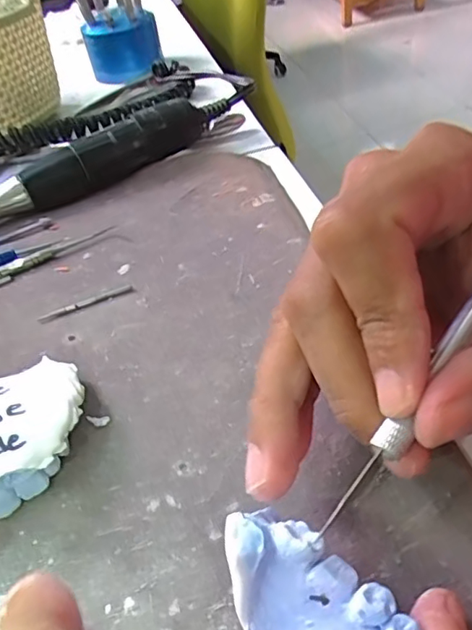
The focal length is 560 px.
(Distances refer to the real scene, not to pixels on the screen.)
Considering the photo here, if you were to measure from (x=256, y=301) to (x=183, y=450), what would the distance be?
7.5 centimetres

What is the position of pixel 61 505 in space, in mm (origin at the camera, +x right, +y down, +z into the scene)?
(-54, 59, 170)

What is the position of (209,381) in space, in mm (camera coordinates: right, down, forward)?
(-9, 24, 200)

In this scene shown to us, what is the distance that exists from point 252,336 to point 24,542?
0.104 metres

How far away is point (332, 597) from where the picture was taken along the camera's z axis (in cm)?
11.6

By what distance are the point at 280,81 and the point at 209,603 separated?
8.471 ft

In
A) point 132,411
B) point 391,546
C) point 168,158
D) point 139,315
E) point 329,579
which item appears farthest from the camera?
point 168,158

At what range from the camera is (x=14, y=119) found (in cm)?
37.7

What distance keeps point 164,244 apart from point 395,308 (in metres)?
0.170

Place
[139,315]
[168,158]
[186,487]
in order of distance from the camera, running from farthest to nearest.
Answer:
[168,158] → [139,315] → [186,487]

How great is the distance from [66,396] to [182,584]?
0.072 m

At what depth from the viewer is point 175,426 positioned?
7.40 inches

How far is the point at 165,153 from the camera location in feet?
1.092

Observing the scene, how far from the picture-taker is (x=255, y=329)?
21.7 centimetres

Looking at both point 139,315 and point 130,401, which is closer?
point 130,401

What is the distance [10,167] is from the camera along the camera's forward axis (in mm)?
366

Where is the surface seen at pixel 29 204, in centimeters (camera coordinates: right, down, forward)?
(-10.9, -5.8, 30.8)

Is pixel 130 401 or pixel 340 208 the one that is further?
pixel 130 401

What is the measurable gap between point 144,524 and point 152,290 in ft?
0.366

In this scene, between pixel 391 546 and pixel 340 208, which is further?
pixel 391 546

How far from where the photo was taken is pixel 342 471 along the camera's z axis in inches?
6.45

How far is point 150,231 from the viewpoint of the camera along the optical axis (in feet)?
0.927

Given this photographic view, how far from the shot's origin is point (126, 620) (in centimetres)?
14.0
